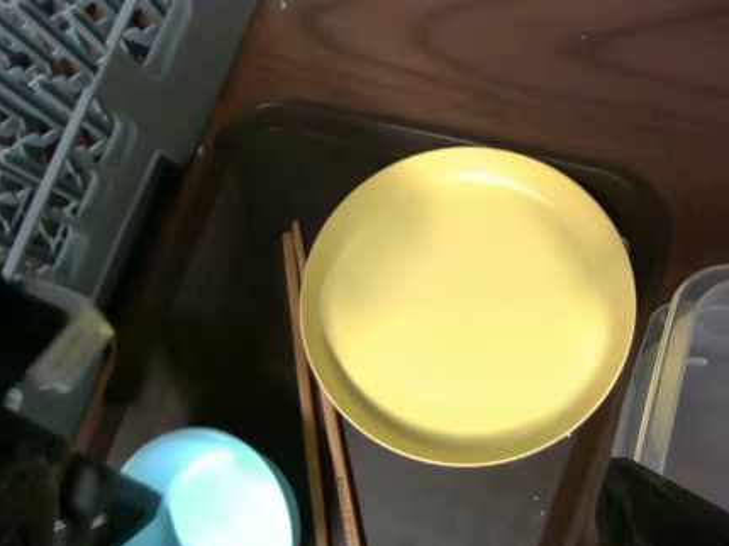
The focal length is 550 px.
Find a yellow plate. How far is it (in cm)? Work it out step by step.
Position in the image: (468, 295)
Opposite edges: (300, 306), (634, 306)
Apparent size = 634 - 300 = 334 px
Physical size ~ 18.7 cm
Distance from the camera = focal length * physical size / apparent size = 550 * 18.7 / 334 = 30.8 cm
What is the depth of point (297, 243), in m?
0.371
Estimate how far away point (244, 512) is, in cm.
34.2
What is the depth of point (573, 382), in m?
0.298
